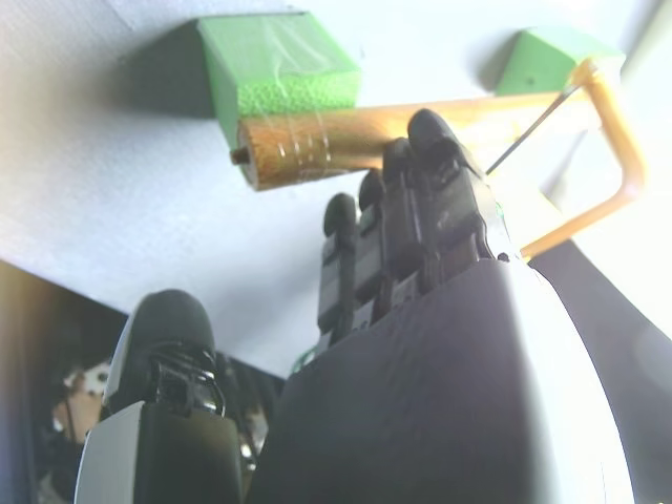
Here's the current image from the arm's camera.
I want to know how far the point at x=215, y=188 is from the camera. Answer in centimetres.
22.6 cm
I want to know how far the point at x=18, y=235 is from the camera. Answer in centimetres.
19.0 cm
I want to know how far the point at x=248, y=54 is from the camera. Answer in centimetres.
12.9 cm
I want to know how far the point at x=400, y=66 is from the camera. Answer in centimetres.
21.8 cm
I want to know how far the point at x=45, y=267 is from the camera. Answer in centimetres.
21.2 cm
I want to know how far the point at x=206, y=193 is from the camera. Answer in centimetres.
22.6 cm
